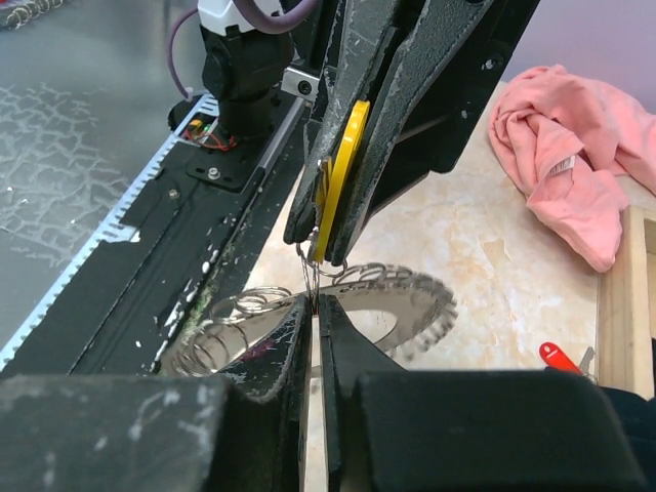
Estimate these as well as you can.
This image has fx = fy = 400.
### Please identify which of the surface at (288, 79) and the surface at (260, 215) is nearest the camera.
The surface at (288, 79)

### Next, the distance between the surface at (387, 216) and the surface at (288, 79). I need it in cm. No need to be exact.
About 31 centimeters

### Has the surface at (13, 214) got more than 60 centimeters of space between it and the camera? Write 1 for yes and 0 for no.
0

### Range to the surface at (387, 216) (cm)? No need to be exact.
About 46 centimeters

